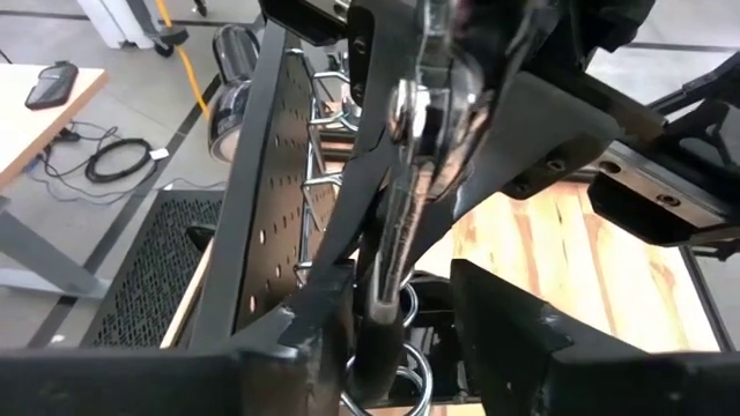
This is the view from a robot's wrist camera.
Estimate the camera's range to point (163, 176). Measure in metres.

1.86 metres.

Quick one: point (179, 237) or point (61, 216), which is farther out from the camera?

Point (61, 216).

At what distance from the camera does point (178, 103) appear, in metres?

2.24 metres.

